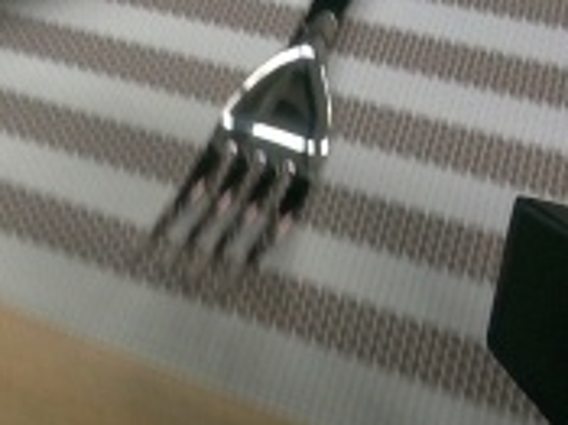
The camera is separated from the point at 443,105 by 16.0cm.
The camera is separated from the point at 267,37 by 16.9cm.
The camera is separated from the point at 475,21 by 17.2cm.
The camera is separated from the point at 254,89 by 16.1cm.
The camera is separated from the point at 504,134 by 15.7cm.
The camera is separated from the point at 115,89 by 16.1cm.
